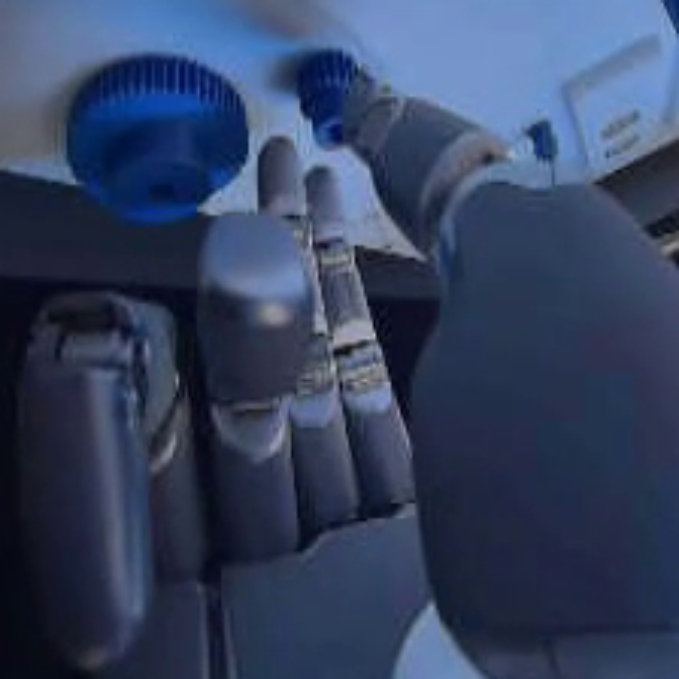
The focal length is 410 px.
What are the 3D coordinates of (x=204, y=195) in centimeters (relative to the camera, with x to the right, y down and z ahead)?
(-4.8, -3.9, 13.7)

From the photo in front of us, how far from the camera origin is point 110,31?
9.3cm

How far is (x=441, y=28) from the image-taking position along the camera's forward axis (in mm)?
118

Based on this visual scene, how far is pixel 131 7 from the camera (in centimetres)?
8.9

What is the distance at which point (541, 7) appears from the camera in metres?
0.110

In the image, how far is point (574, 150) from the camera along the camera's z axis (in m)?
0.229

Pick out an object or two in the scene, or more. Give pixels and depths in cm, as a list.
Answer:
- blue toothed wheel (156, 134): 11.3 cm

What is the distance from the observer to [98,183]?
12.5 cm

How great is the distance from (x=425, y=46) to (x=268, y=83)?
56mm

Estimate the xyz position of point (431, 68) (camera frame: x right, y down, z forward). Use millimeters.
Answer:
(33, -82, 138)

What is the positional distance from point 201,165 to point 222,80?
0.076ft

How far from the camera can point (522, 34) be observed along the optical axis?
0.407 feet

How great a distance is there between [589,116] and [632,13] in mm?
71

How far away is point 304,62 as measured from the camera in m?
0.125

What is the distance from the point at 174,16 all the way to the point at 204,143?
0.035 m
